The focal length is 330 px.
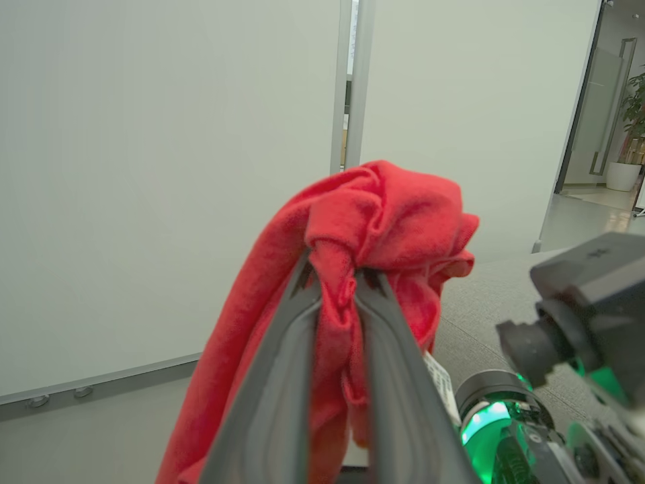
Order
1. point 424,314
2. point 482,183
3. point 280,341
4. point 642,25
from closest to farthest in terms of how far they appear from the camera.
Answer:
point 280,341, point 424,314, point 482,183, point 642,25

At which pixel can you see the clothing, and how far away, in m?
(381, 215), 0.087 m

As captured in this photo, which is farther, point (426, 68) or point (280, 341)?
point (426, 68)

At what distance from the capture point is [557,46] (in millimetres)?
1055

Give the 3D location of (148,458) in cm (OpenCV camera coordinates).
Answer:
(-33.3, 41.8, 63.5)

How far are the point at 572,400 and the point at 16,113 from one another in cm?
91.0

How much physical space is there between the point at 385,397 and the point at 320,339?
2.1 centimetres

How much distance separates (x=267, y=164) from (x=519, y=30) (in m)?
0.89

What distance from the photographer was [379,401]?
0.208ft

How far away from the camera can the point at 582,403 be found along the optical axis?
0.39 meters

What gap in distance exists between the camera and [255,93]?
67.8 cm

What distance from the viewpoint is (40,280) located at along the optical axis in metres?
0.61

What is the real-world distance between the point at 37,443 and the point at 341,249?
0.89m

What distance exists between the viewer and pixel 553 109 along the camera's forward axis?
3.757 feet

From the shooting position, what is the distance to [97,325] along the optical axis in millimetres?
682

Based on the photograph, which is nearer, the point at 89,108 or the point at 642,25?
the point at 89,108

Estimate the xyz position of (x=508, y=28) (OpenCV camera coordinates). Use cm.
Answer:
(55.9, -63.9, 93.2)

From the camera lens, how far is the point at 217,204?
2.350ft
